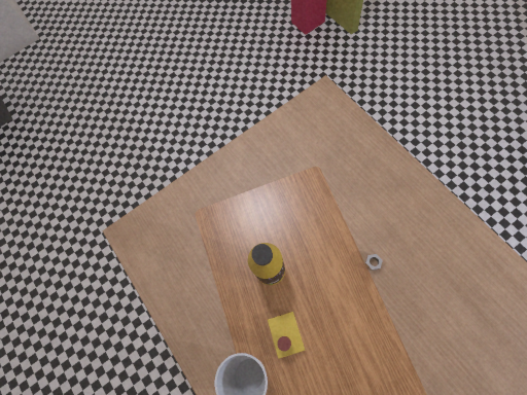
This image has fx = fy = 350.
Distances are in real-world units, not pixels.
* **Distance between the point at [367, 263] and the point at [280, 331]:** 0.192 meters
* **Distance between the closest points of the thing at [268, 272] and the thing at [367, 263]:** 0.143 meters
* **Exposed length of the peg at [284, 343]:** 0.027 meters
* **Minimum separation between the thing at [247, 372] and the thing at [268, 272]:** 0.111 meters
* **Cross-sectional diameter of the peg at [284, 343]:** 0.022 meters
